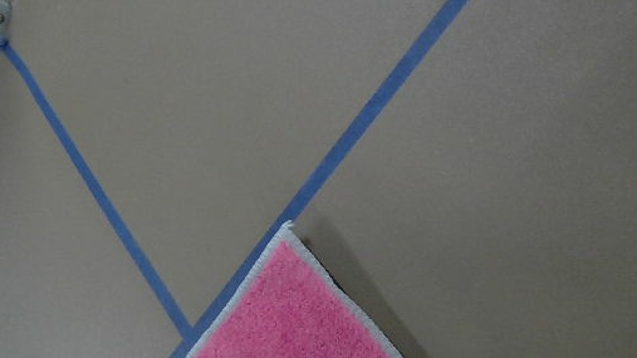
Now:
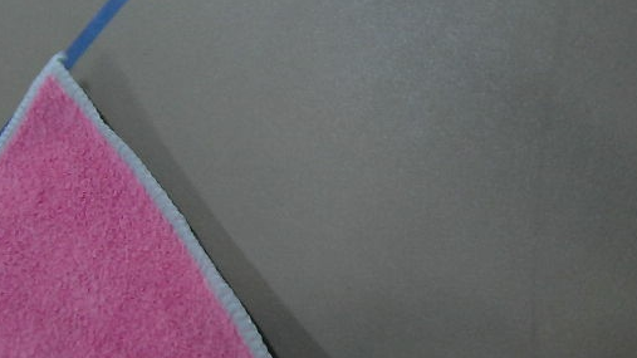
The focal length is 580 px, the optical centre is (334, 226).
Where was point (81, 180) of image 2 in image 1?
[319, 328]
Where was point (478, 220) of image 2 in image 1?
out of view
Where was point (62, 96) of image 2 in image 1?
[296, 259]
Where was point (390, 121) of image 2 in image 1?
[592, 310]
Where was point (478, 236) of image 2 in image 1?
out of view
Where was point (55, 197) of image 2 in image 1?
[298, 340]
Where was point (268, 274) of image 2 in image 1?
out of view
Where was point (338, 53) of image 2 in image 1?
[539, 244]
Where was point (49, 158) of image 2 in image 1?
[287, 306]
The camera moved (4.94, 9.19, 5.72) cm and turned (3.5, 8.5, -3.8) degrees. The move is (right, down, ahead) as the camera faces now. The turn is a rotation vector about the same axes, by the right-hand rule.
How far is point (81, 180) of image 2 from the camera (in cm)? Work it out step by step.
Same point in image 1: (319, 328)
Lens distortion: small
Corrected for the turn = (319, 328) rotated by (-3.5, -8.5, 3.8) degrees = (223, 363)
Parallax in y = 363 - 180 = 183 px
Pixels from centre = 363 - 226 = 137 px
Depth = (focal length * move down - pixels from centre * move ahead) / parallax = (580 * 9.19 - 137 * 5.72) / 183 = (5330.2 - 783.64) / 183 = 4546.56 / 183 = 24.8 cm
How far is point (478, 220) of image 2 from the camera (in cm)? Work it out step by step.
Same point in image 1: out of view, so can't triangulate
Depth by eye: about 17.7 cm
